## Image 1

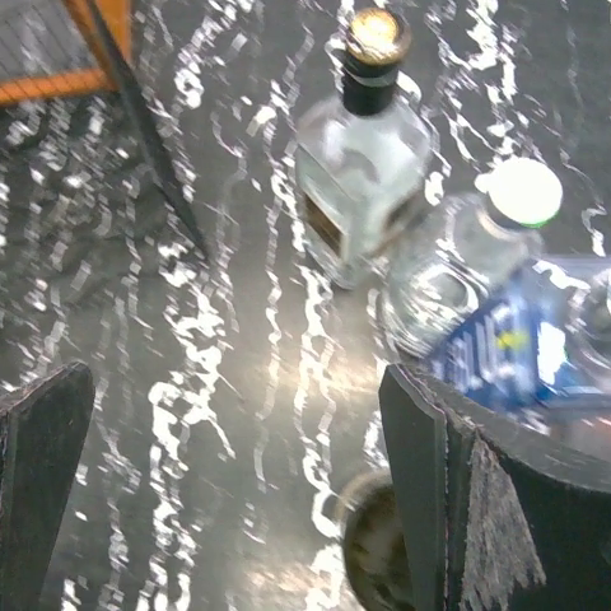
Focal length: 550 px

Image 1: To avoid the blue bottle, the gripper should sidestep left.
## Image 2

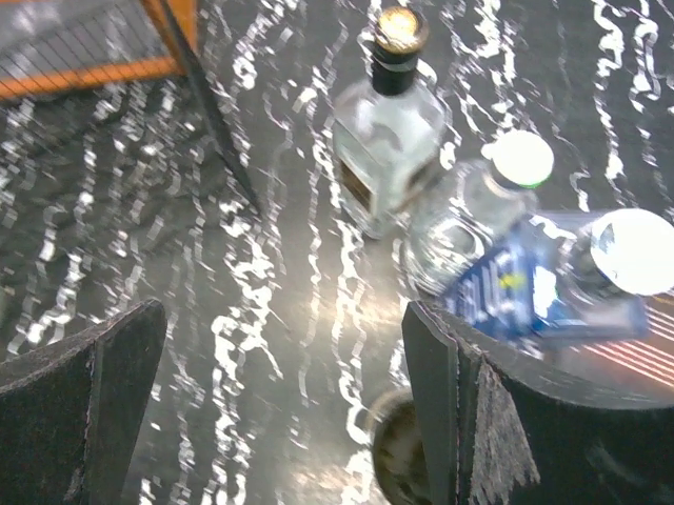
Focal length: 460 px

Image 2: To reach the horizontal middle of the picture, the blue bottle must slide left.
